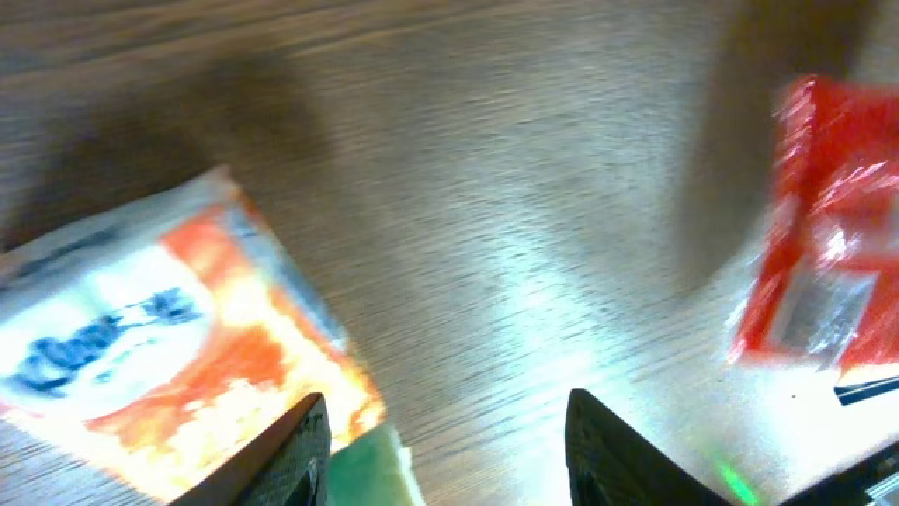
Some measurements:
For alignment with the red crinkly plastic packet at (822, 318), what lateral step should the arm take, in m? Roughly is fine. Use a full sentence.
To be in line with the red crinkly plastic packet at (822, 318), the fingertips should slide 0.14 m to the right.
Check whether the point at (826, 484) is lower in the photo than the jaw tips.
Yes.
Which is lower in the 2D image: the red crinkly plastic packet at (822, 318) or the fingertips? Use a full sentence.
In the 2D image, the fingertips appear lower than the red crinkly plastic packet at (822, 318).
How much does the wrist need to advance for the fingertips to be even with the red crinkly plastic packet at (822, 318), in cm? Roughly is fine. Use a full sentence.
Along where the gripper points, the separation between its tips and the red crinkly plastic packet at (822, 318) is 7 cm.
